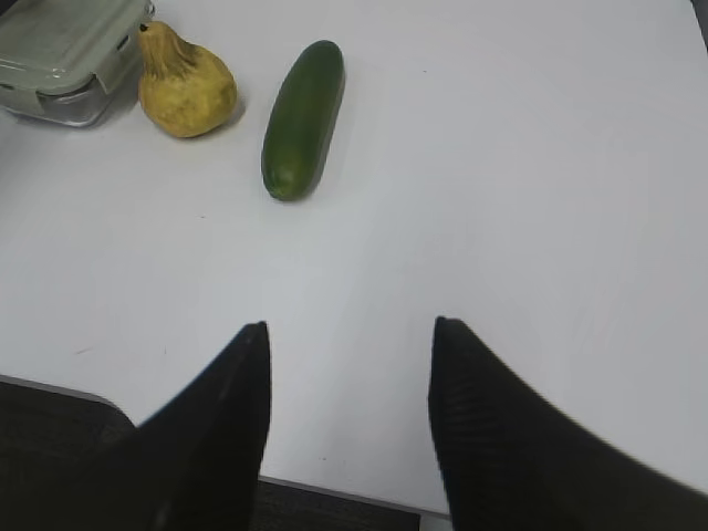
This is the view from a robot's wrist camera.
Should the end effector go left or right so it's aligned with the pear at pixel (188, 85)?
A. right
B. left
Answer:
B
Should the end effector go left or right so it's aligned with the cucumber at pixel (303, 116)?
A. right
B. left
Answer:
B
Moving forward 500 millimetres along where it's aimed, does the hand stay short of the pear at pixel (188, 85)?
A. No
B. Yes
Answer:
A
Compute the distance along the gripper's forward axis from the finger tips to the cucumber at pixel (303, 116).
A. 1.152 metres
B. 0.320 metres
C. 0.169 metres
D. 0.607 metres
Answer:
B
